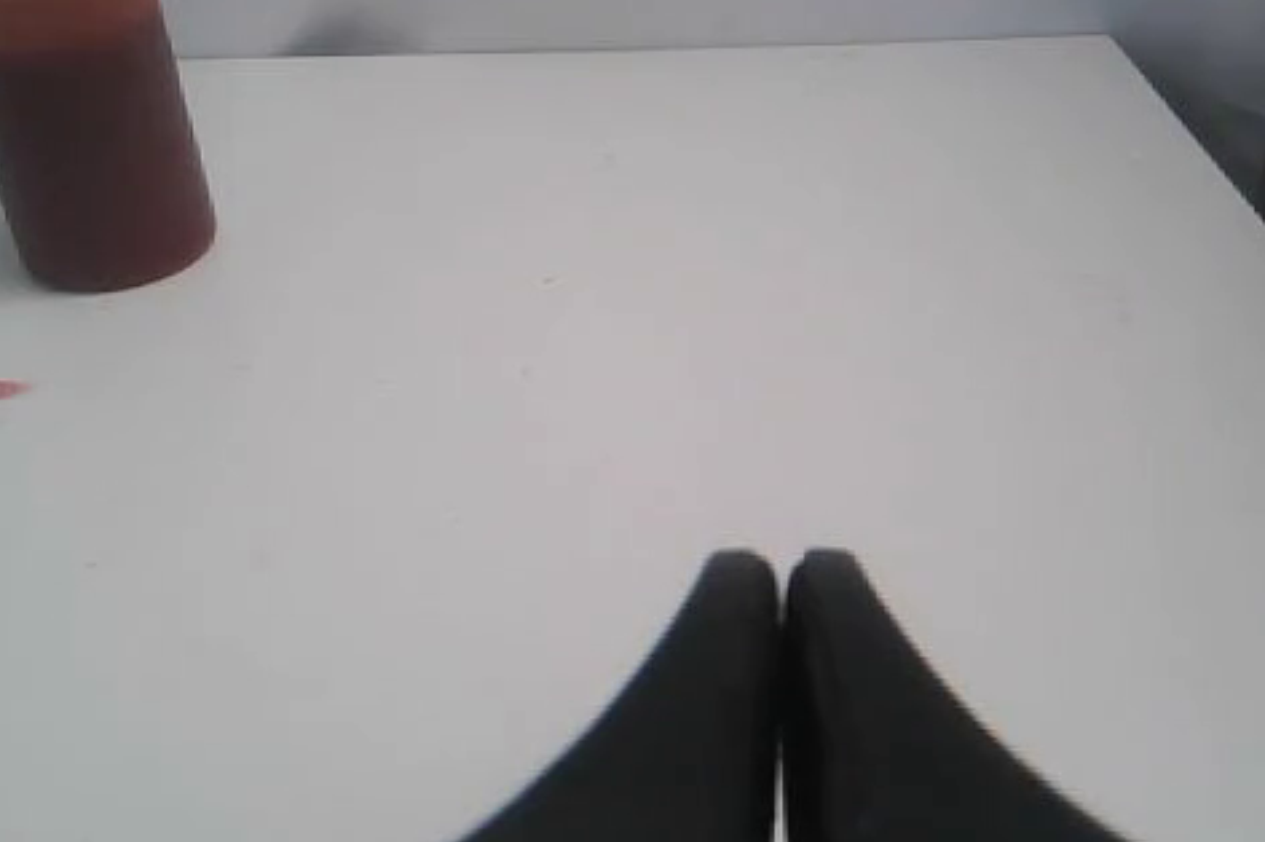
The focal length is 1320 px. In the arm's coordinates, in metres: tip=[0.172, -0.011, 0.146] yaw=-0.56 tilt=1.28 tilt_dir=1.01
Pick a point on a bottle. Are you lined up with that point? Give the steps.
Bottle: pixel (65, 79)
Going straight down, the gripper lands: below the picture
Gap right in the picture ≈ -0.236 m
Gap up in the picture ≈ 0.348 m
Picture right, in the arm's axes = (cos(yaw), sin(yaw)) = (cos(-0.56), sin(-0.56)) = (0.847, -0.531)
Picture up, in the arm's axes = (-sin(yaw), cos(yaw)) = (0.531, 0.847)
Move = gap right · picture right + gap up · picture up = -0.236 · (0.847, -0.531) + 0.348 · (0.531, 0.847) = (-0.015, 0.420) m
New position = tip + move = (0.172, -0.011) + (-0.015, 0.420) = (0.157, 0.409) m
Distance to move = √((-0.015)² + 0.420²) = 0.420 m
Lined up (within 0.02 m)? 0.420 ≥ 0.02, so no
